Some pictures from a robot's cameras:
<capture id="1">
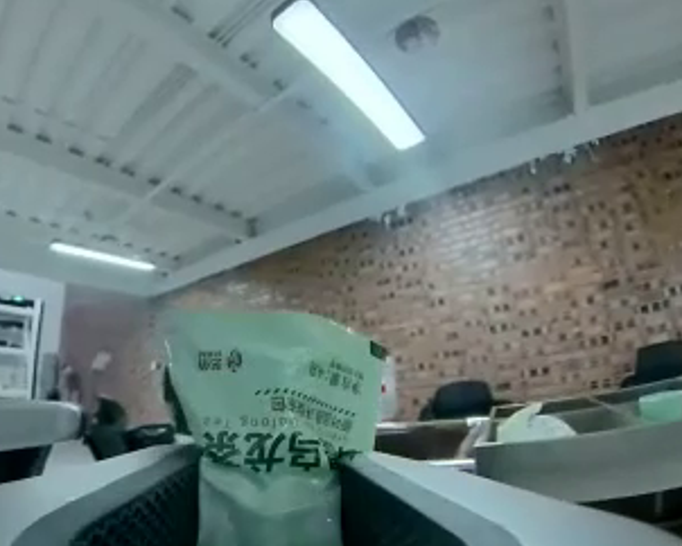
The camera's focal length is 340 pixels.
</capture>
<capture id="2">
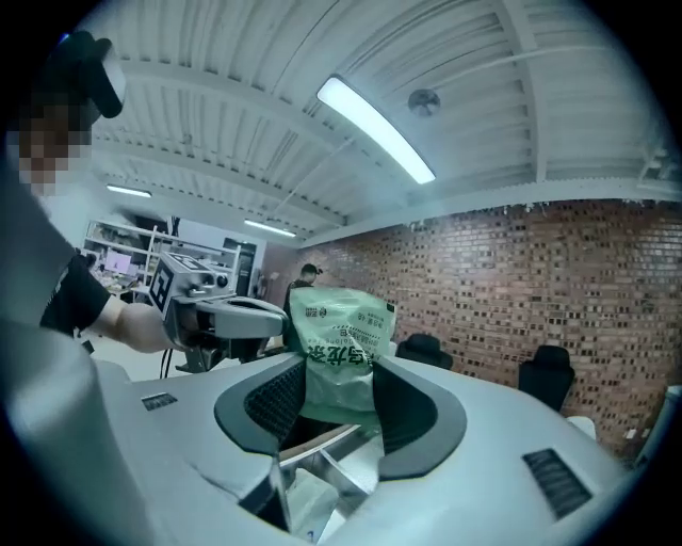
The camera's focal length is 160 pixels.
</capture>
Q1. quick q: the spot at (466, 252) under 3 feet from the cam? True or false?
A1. False.

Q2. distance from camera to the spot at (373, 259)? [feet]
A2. I'd estimate 10.7 feet.

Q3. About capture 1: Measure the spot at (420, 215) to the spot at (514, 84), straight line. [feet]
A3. Looks like 5.6 feet.

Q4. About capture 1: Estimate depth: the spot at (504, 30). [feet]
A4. I'd estimate 8.6 feet.

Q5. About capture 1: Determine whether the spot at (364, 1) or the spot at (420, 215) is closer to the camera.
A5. The spot at (364, 1).

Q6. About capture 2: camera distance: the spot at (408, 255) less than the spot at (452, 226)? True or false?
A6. False.

